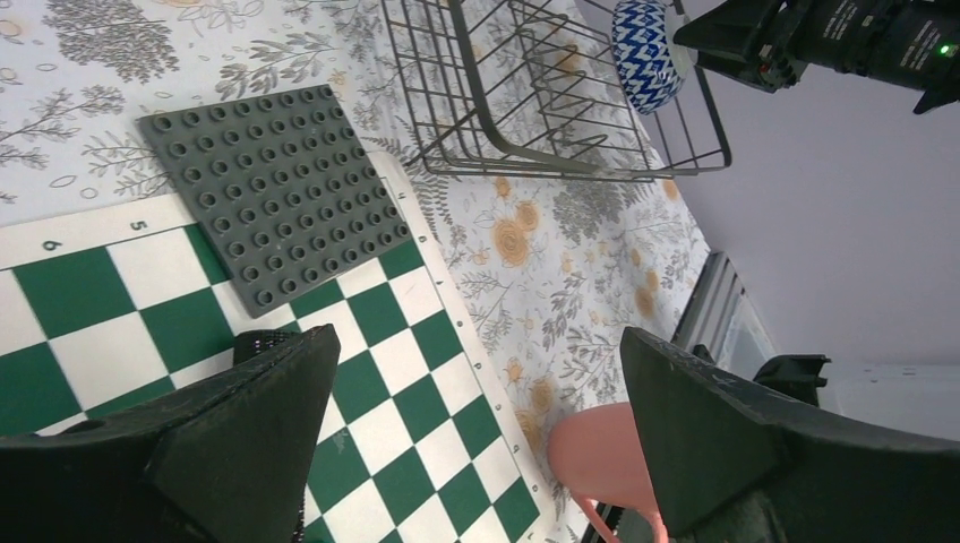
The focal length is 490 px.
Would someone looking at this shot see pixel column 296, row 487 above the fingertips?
No.
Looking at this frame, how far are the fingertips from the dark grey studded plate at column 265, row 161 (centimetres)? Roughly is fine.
About 23 centimetres.
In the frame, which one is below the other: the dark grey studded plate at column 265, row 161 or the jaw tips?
The jaw tips.
